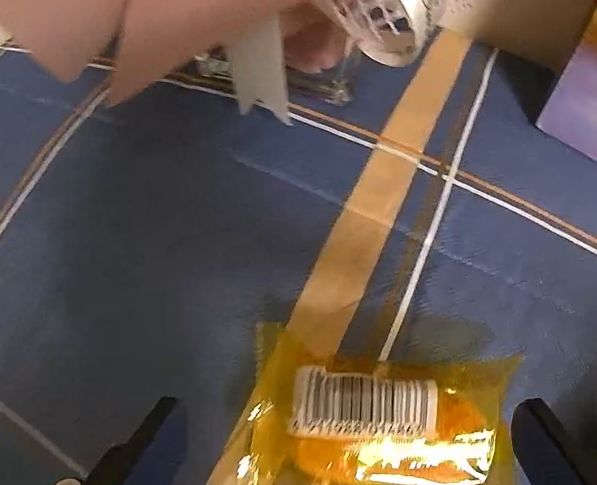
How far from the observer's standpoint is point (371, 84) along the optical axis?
0.26 m

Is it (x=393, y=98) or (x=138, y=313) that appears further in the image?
(x=393, y=98)

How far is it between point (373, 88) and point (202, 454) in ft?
0.76

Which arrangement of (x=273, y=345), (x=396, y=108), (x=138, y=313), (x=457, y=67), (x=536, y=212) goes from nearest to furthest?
1. (x=273, y=345)
2. (x=138, y=313)
3. (x=536, y=212)
4. (x=396, y=108)
5. (x=457, y=67)

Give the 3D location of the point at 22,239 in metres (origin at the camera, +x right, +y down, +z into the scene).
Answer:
(-0.167, -0.006, 0.210)

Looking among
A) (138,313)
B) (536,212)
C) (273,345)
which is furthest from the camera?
(536,212)

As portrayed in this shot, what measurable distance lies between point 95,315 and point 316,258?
115mm

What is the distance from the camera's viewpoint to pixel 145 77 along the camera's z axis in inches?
4.76

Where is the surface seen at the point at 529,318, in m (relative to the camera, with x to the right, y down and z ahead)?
(0.115, 0.037, 0.182)

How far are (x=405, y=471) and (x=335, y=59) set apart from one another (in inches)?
8.88

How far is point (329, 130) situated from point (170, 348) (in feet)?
0.48

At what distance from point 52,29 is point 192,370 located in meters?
0.15

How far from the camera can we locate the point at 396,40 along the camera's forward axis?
129 mm

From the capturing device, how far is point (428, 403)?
12.7cm

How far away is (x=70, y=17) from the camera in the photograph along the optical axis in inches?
4.82

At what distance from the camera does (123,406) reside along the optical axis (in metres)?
0.17

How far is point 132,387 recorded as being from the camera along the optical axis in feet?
0.56

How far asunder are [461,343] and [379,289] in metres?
0.05

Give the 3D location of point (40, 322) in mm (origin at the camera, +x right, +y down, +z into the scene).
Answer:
(-138, 38, 187)

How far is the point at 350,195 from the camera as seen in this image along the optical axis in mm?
216

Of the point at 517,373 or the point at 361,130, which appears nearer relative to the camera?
the point at 517,373

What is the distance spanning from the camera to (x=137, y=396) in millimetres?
171

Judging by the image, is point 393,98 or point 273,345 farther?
point 393,98
